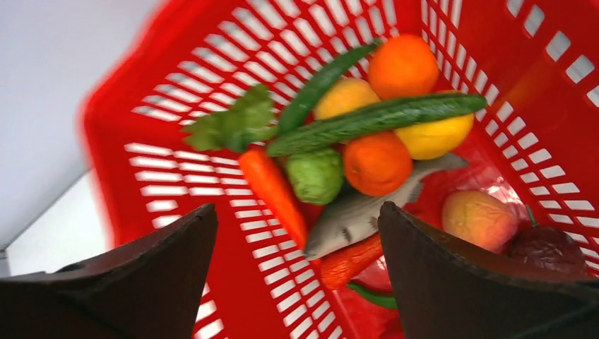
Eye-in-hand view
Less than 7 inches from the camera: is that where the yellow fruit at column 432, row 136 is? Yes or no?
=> no
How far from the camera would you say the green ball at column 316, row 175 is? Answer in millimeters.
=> 339 millimeters
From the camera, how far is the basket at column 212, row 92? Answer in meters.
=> 0.295 meters
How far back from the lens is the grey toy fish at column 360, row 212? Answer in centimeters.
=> 34.7 centimeters
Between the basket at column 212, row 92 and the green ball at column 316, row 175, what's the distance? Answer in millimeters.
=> 138 millimeters
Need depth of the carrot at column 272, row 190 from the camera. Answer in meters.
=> 0.365 meters
